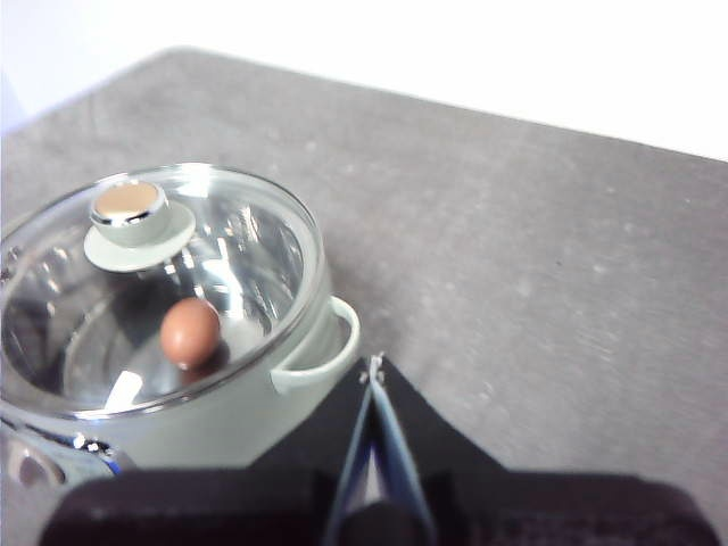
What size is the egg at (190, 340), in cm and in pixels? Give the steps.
True span ≈ 5.4 cm
Edge pixels: (190, 298), (190, 369)
Span in the image = 369 - 298 = 71 px
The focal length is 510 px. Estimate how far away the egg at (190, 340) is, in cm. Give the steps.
Distance = focal length · true span / span in the image = 510 · 5.4 / 71 = 38.8 cm
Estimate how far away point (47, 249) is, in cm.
39.4
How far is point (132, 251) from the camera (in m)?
0.326
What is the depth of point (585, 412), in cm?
42.1
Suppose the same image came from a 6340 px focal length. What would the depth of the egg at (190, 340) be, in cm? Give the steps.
Distance = focal length · true span / span in the image = 6340 · 5.4 / 71 = 482.2 cm
